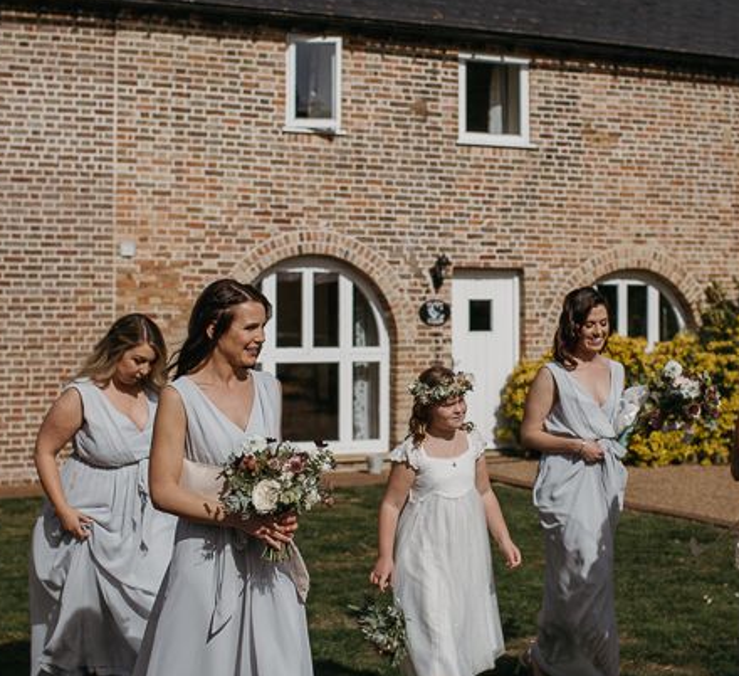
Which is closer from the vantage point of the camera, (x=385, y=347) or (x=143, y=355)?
(x=143, y=355)

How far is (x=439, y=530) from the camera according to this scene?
6.16 m

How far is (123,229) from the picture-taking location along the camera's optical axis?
1514 cm

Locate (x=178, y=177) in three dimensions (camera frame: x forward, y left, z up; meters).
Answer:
(15.41, 2.25, 1.90)

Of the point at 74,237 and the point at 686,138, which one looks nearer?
the point at 74,237

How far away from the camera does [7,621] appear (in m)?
8.67

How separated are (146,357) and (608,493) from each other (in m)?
2.45

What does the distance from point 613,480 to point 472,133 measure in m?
10.8

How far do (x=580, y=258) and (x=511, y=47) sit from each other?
9.55ft

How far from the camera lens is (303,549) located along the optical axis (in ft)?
36.4

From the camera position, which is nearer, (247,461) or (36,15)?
(247,461)

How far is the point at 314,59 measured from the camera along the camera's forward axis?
16262 millimetres

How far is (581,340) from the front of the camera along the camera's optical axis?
6658mm

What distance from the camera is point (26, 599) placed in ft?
30.4

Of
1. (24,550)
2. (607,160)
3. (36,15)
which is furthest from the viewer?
(607,160)

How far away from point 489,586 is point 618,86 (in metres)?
12.4

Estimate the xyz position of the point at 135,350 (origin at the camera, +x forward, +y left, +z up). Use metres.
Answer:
(6.43, 1.15, -0.06)

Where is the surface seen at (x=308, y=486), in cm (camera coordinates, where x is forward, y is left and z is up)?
(458, 21, -52)

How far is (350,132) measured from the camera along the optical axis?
1624cm

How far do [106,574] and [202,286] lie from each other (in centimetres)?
927

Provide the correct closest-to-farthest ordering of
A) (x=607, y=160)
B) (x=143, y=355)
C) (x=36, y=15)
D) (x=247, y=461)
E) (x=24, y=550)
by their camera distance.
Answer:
1. (x=247, y=461)
2. (x=143, y=355)
3. (x=24, y=550)
4. (x=36, y=15)
5. (x=607, y=160)

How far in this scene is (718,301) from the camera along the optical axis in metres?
17.7

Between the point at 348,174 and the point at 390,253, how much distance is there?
1.12 m
